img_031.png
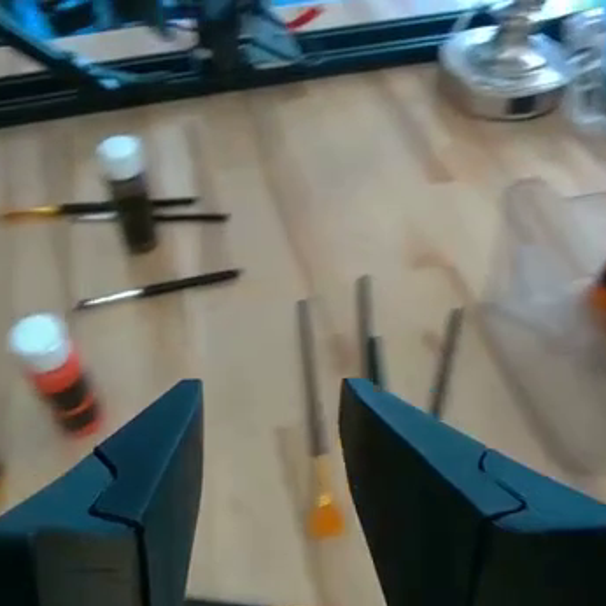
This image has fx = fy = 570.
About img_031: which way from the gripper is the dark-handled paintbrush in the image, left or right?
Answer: left
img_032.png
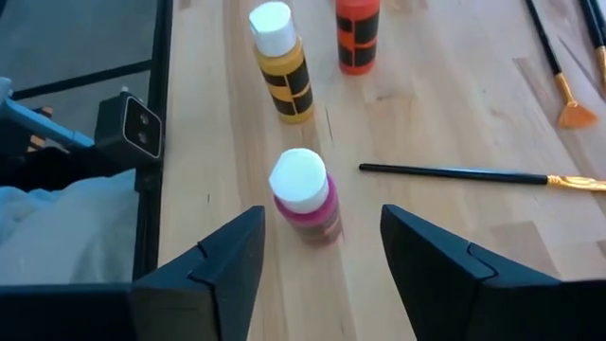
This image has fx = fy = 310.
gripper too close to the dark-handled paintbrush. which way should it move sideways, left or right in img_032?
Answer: left
